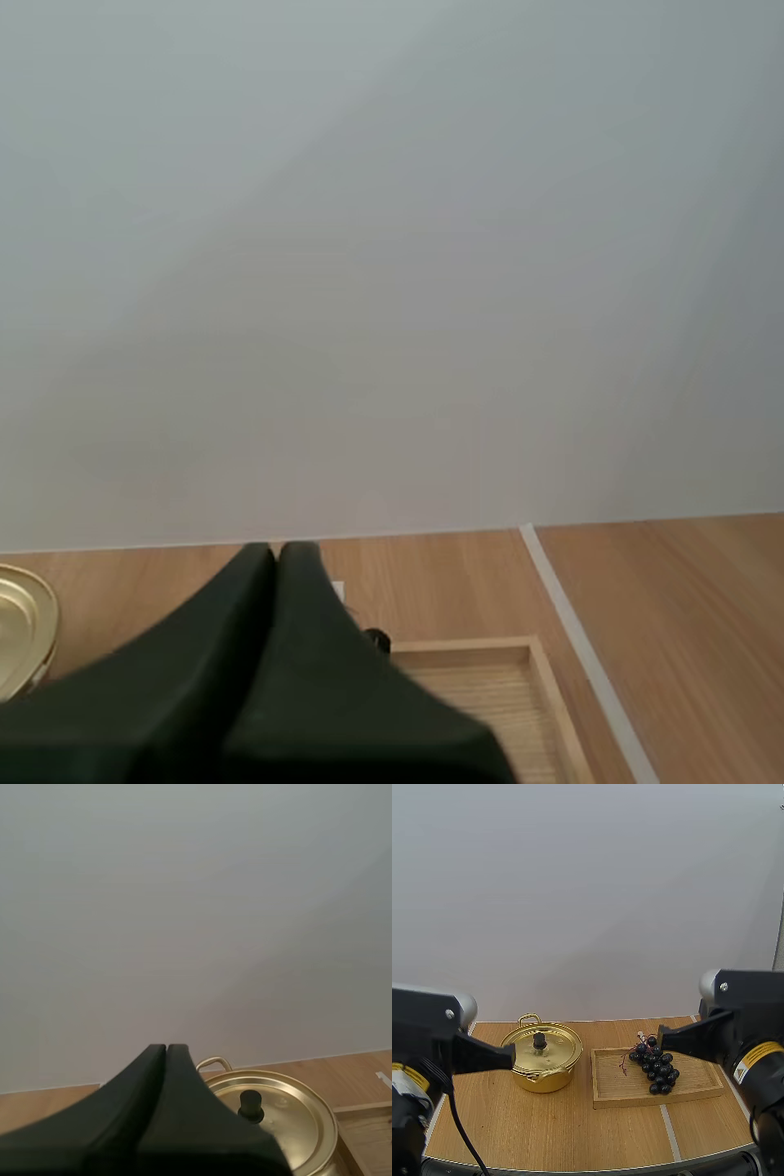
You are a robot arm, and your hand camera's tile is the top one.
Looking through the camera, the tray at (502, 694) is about 38.0 centimetres away.
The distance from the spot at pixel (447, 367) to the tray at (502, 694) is 23.2 centimetres.
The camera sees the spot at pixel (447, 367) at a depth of 49.3 centimetres.
